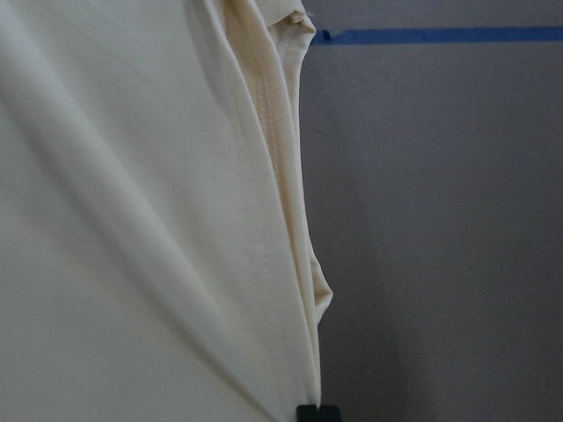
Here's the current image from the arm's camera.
is the spot at pixel <532, 56> more distant from the lens than the spot at pixel <199, 352>
Answer: Yep
is the spot at pixel <292, 282> more distant from the lens than the spot at pixel <279, 82>
Answer: Nope
I'd like the distance from the camera to the spot at pixel <103, 376>. (in cm)
Answer: 18.6 cm.
How far away does the spot at pixel <338, 356> sit from the point where this was shot in cm?
Answer: Approximately 19.3 cm.
Find the distance between the spot at pixel <420, 207> and the camera. (in cm)
Answer: I'd estimate 21.3 cm.
Find the distance between the spot at pixel <420, 207> and the spot at pixel <338, 356>. (in cm)
Answer: ~8.6 cm
